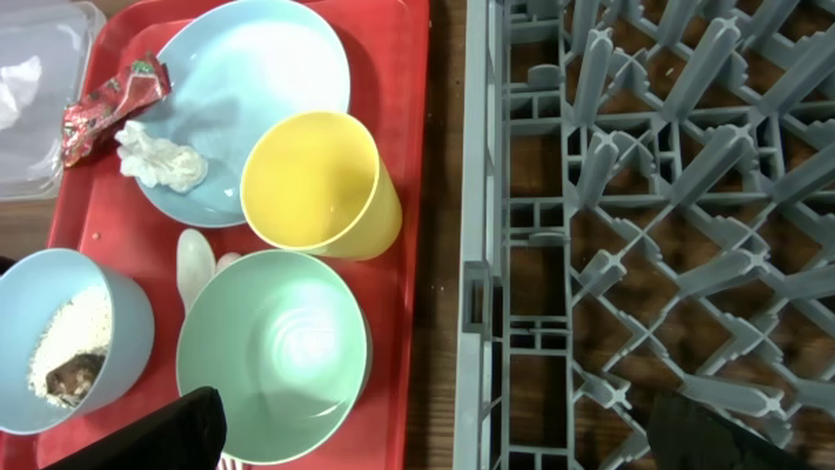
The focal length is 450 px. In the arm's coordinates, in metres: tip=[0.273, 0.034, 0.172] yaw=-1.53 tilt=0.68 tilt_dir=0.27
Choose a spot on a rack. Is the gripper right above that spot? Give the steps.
Rack: at (662, 207)
Where the gripper would land: (477, 384)
Offset right in the image ≈ 0.102 m
Offset up in the image ≈ 0.096 m
Image right, in the arm's axes = (cos(yaw), sin(yaw)) = (cos(-1.53), sin(-1.53)) = (0.041, -0.999)
Image up, in the arm's axes = (-sin(yaw), cos(yaw)) = (0.999, 0.041)
Move = offset right × image right + offset up × image up = 0.102 × (0.041, -0.999) + 0.096 × (0.999, 0.041) = (0.100, -0.098) m
New position = tip + move = (0.273, 0.034) + (0.100, -0.098) = (0.373, -0.064) m
Distance to move = √(0.100² + (-0.098)²) = 0.140 m
Lined up (within 0.02 m)? 0.140 ≥ 0.02, so no
